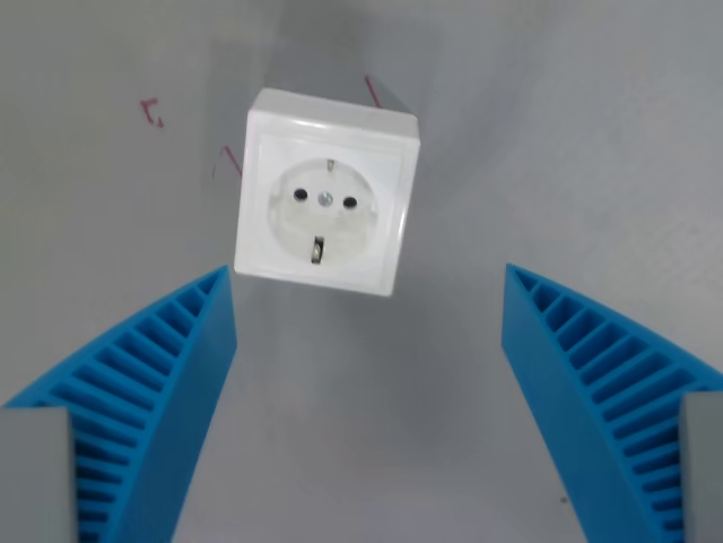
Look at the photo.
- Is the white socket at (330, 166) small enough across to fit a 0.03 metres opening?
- no
